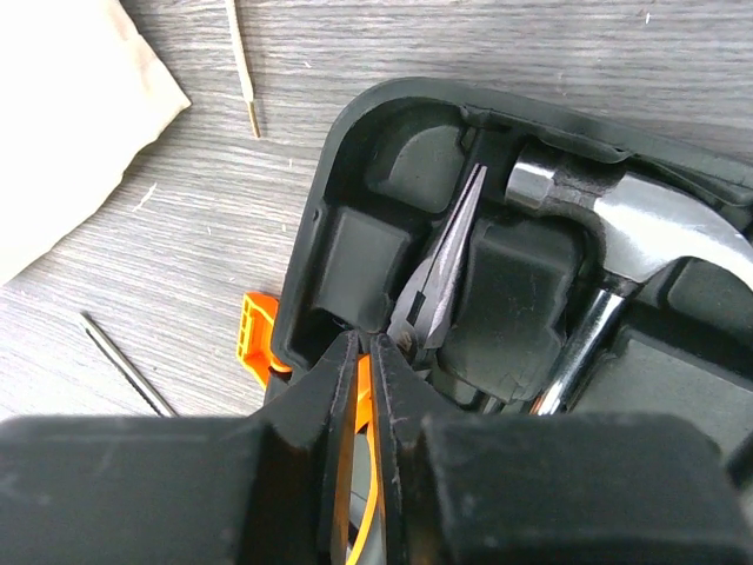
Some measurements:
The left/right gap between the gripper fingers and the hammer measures 71 mm to the right.
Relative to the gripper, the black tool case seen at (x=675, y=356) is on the right.
